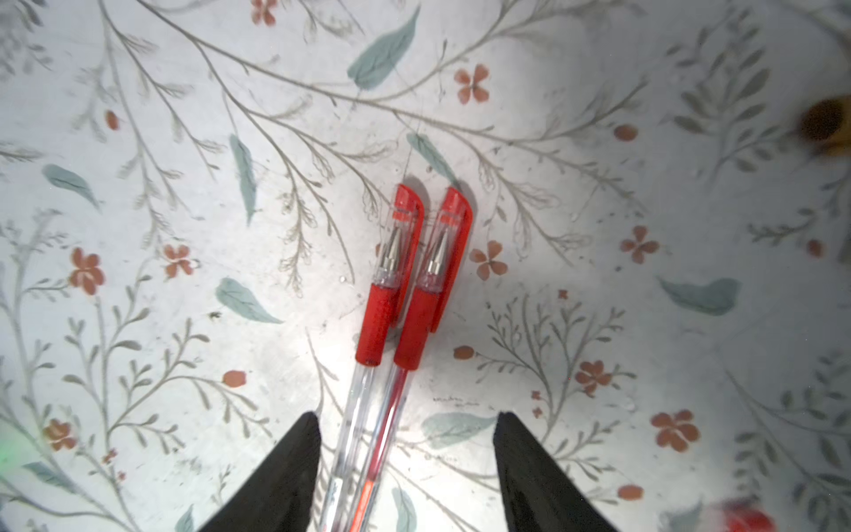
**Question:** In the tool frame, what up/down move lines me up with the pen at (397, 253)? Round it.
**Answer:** It's 4 centimeters up.

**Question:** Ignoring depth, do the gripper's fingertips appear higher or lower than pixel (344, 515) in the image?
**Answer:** In the image, the gripper's fingertips appear higher than pixel (344, 515).

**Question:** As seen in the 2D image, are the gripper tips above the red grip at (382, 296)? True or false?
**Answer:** False.

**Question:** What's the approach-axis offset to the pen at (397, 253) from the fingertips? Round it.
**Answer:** 4 centimeters.

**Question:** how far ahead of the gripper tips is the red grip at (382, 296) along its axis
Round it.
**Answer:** 3 centimeters.

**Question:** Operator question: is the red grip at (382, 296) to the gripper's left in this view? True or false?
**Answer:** True.

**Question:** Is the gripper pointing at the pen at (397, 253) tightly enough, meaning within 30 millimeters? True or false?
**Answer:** False.

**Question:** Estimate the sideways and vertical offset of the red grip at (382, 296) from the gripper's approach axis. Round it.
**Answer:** Left: 1 centimeter, up: 3 centimeters.

